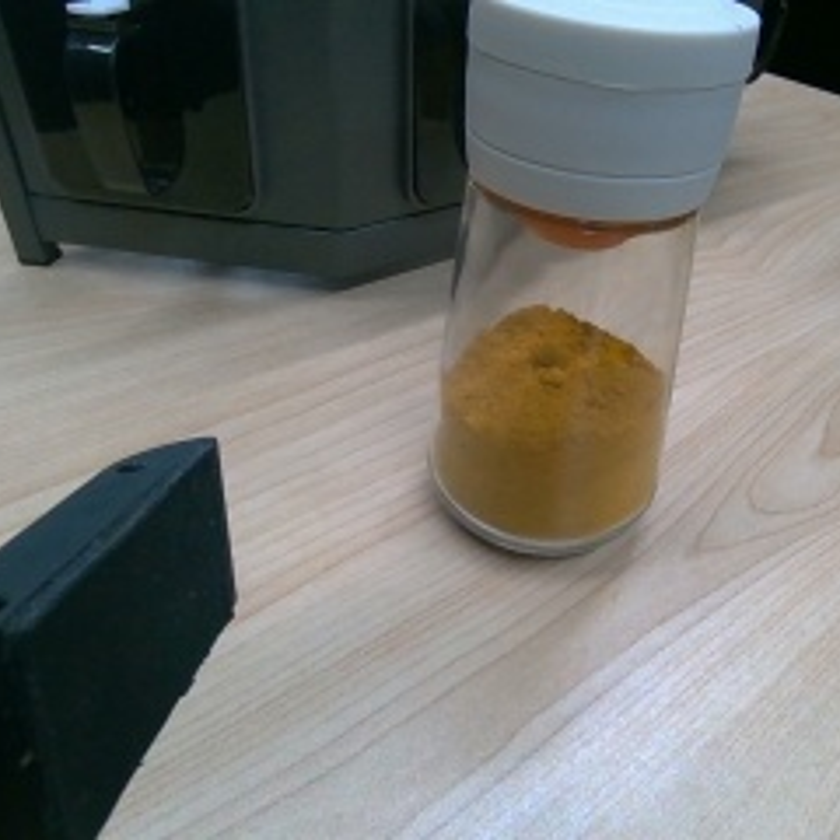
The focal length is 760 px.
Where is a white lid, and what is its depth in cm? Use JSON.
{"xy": [603, 78], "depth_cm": 13.3}
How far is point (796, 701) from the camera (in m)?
0.182
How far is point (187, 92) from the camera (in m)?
0.263
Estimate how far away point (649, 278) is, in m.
0.165
